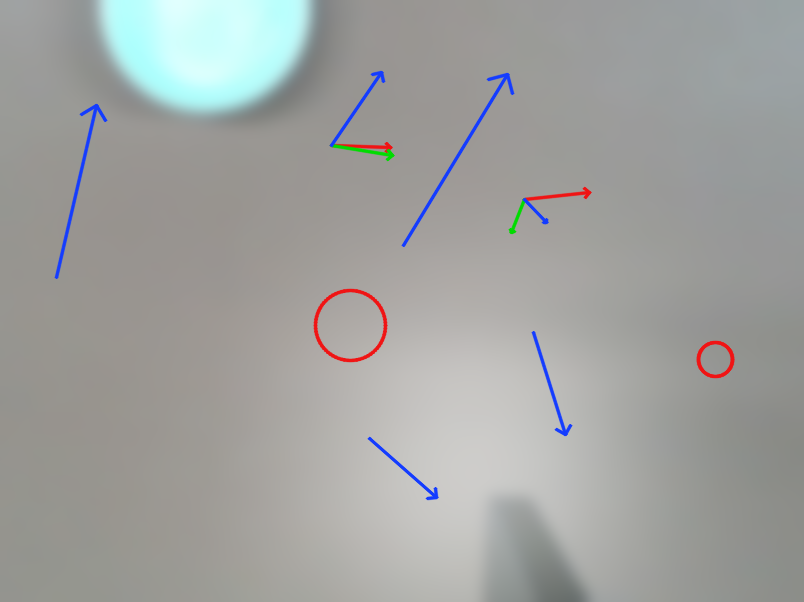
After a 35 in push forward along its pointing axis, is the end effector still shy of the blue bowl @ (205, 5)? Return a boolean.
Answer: False
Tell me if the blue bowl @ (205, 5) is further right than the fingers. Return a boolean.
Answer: False
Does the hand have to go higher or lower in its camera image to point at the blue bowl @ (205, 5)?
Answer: Up
